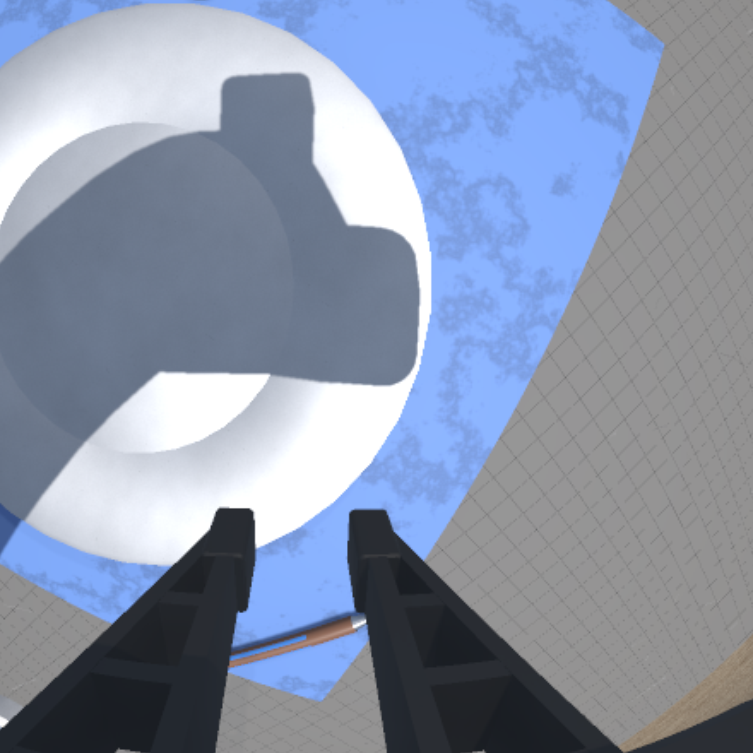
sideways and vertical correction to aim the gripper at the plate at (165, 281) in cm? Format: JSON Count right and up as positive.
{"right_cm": -6, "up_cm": 6}
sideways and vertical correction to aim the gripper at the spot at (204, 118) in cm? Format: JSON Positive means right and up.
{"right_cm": -4, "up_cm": 13}
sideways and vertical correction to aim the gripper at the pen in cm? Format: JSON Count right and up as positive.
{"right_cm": 0, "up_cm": -13}
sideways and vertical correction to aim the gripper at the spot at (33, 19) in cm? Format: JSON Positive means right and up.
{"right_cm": -14, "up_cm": 20}
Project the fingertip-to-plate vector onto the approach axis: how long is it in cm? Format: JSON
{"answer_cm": 11}
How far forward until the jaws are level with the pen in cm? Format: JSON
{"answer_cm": 11}
